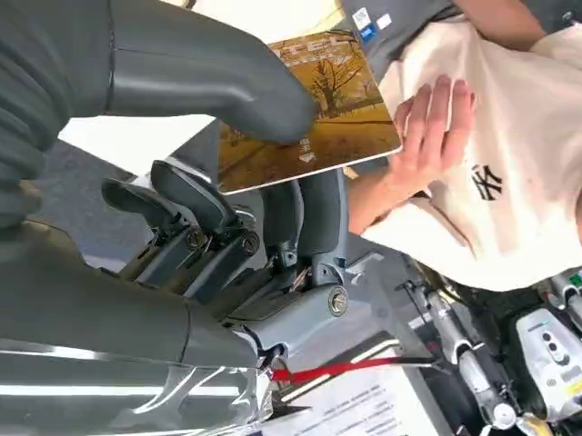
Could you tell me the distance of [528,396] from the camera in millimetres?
1485

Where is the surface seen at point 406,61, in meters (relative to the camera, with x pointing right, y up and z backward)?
(0.186, 0.252, -0.621)

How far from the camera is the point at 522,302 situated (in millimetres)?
1669

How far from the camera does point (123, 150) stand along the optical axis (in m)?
0.498

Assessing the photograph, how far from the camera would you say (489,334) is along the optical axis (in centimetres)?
167.0

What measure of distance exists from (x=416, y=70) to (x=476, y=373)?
139.9 centimetres

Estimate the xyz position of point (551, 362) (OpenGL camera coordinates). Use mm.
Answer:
(1015, -566, -1463)

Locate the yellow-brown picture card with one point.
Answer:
[352,129]

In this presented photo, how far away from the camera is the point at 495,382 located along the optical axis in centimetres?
156.0

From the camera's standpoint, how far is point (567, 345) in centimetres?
149.3

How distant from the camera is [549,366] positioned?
145.8 cm

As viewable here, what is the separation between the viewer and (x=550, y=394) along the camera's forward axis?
4.697 ft
